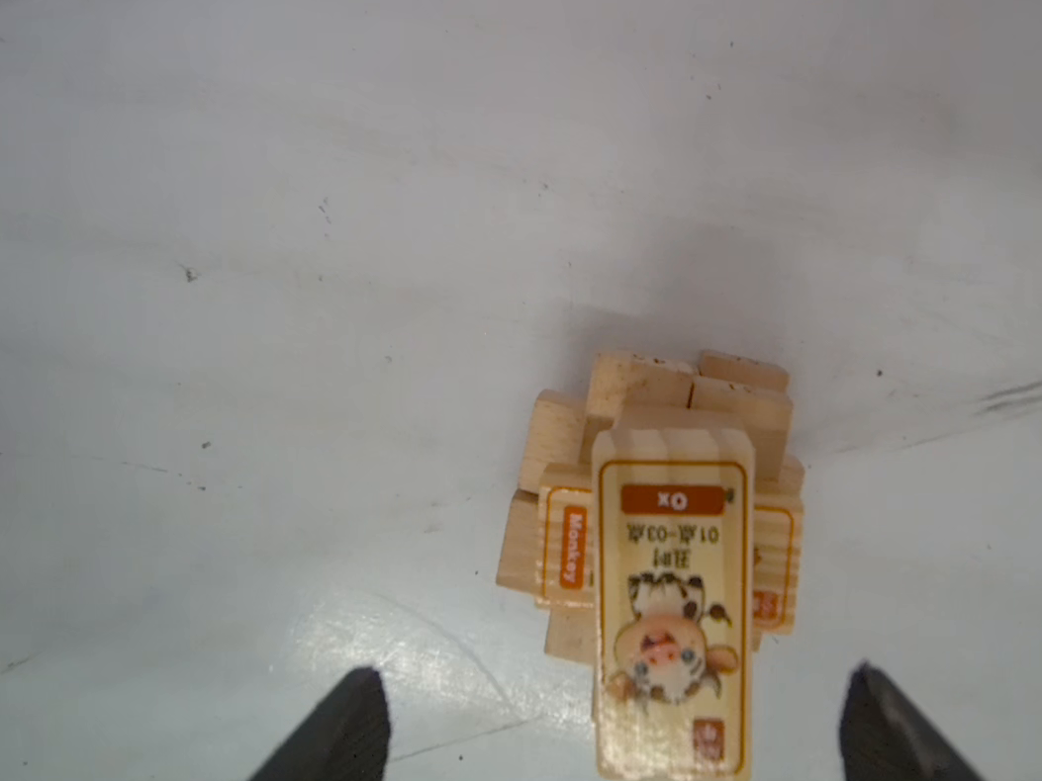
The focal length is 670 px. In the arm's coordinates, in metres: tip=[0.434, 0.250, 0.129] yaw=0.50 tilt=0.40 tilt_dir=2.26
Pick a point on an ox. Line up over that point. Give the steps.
Ox: at (671, 619)
Spot straight below the gripper: (616, 609)
Offset right in the picture: about 0.009 m
Offset up in the picture: about -0.002 m
Picture right, in the arm's axes = (cos(yaw), sin(yaw)) = (cos(0.50), sin(0.50)) = (0.878, 0.479)
Picture up, in the arm's axes = (-sin(yaw), cos(yaw)) = (-0.479, 0.878)
Move = offset right * picture right + offset up * picture up = 0.009 * (0.878, 0.479) + (-0.002) * (-0.479, 0.878) = (0.009, 0.003) m
Goal = tip + move = (0.434, 0.250) + (0.009, 0.003) = (0.443, 0.253) m
Distance to move = sqrt(0.009^2 + 0.003^2) = 0.009 m
Lined up to begin with (within 0.02 m)? 0.009 < 0.02, so yes
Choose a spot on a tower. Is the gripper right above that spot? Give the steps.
Tower: at (661, 525)
Spot straight below the gripper: (616, 609)
Offset right in the picture: about 0.008 m
Offset up in the picture: about 0.015 m
Picture right, in the arm's axes = (cos(yaw), sin(yaw)) = (cos(0.50), sin(0.50)) = (0.878, 0.479)
Picture up, in the arm's axes = (-sin(yaw), cos(yaw)) = (-0.479, 0.878)
Move = offset right * picture right + offset up * picture up = 0.008 * (0.878, 0.479) + 0.015 * (-0.479, 0.878) = (0.000, 0.017) m
Goal = tip + move = (0.434, 0.250) + (0.000, 0.017) = (0.434, 0.267) m
Distance to move = sqrt(0.000^2 + 0.017^2) = 0.017 m
Lined up (within 0.02 m)? 0.017 < 0.02, so yes
